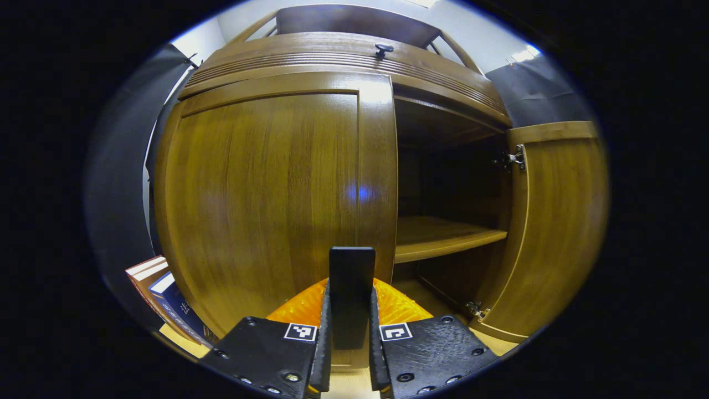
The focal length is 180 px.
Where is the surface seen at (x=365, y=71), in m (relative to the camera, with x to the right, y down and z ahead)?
(0.016, -0.170, 0.150)

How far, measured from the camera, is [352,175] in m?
0.139

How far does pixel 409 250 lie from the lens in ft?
0.640

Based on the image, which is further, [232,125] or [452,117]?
[452,117]

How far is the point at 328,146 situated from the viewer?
0.446 ft

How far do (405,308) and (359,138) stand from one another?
144 mm

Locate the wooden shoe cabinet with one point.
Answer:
[333,61]

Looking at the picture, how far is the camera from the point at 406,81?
159 millimetres

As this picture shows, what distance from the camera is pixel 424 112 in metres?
0.214

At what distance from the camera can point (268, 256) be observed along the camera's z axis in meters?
0.136

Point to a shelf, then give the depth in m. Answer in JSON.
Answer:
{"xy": [443, 235], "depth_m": 0.252}

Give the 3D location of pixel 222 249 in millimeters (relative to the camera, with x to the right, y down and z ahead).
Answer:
(-123, 51, 131)

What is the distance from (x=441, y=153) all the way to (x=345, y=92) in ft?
1.347

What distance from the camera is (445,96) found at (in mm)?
172

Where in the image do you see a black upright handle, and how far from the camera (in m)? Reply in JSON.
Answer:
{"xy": [352, 266], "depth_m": 0.113}

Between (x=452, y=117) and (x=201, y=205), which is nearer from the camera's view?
(x=201, y=205)

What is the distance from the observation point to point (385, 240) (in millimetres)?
143

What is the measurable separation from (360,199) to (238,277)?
0.147 m

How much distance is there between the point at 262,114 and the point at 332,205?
0.113m

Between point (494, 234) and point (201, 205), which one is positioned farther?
point (494, 234)

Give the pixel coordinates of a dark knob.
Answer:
[383,48]
